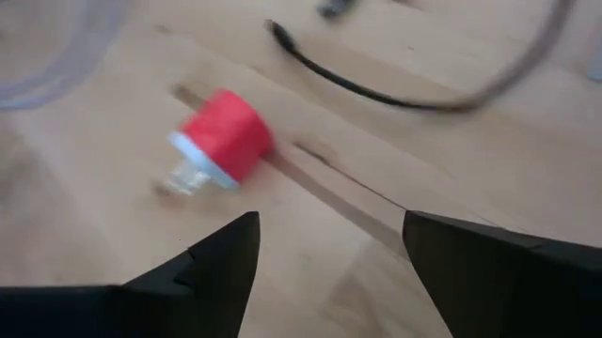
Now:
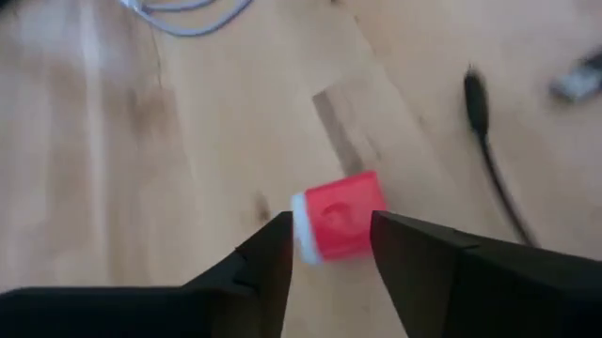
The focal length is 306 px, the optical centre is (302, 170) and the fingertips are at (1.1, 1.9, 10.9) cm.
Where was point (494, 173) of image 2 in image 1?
[314, 67]
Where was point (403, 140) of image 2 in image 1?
[249, 84]
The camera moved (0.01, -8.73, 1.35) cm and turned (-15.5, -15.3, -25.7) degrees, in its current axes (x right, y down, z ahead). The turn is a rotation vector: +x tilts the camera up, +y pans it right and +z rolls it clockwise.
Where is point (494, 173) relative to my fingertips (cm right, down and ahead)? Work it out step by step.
In image 1: (314, 67)
Lens distortion: small
Corrected for the turn = (314, 67) rotated by (15.5, 15.3, 25.7) degrees = (480, -6)
Shift in y = -6 − 173 = -179 px
Pixels from centre = -6 − 170 = -176 px
Depth = (focal length × move down − pixels from centre × move ahead) ÷ shift = (306 × (-8.73) − (-176) × 1.35) ÷ (-179) = (-2671.38 − (-237.6)) ÷ (-179) = -2433.78 ÷ (-179) = 13.6 cm
Right of the camera = (x − centre x) × depth ÷ focal length = (494 − 302) × 13.6 ÷ 306 = 8.5 cm
Down from the camera = (y − centre y) × depth ÷ focal length = (173 − 170) × 13.6 ÷ 306 = 0.1 cm
Offset = (right, down, depth) − fingertips = (8.5, 0.1, 13.6) − (1.1, 1.9, 10.9) = (7.4, -1.8, 2.7) cm
Between the fingers? no
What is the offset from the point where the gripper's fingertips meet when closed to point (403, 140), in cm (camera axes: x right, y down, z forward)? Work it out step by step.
In image 1: (249, 84)
Lens distortion: small
Corrected for the turn = (249, 84) rotated by (15.5, 15.3, 25.7) degrees = (396, -12)
Shift in y = -12 − 140 = -152 px
Pixels from centre = -12 − 170 = -182 px
Depth = (focal length × move down − pixels from centre × move ahead) ÷ shift = (306 × (-8.73) − (-182) × 1.35) ÷ (-152) = (-2671.38 − (-245.7)) ÷ (-152) = -2425.68 ÷ (-152) = 16.0 cm
Right of the camera = (x − centre x) × depth ÷ focal length = (403 − 302) × 16.0 ÷ 306 = 5.3 cm
Down from the camera = (y − centre y) × depth ÷ focal length = (140 − 170) × 16.0 ÷ 306 = -1.6 cm
Offset = (right, down, depth) − fingertips = (5.3, -1.6, 16.0) − (1.1, 1.9, 10.9) = (4.2, -3.5, 5.1) cm
Between the fingers? no
